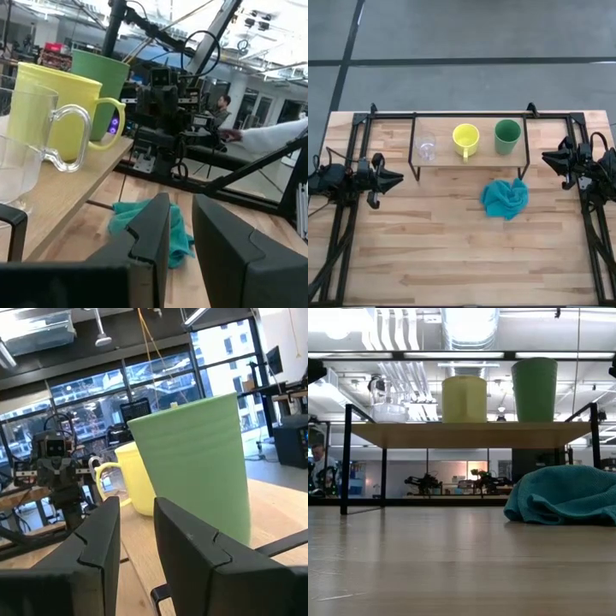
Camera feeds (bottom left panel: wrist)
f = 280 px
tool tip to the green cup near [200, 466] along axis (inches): 3
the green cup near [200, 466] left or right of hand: right
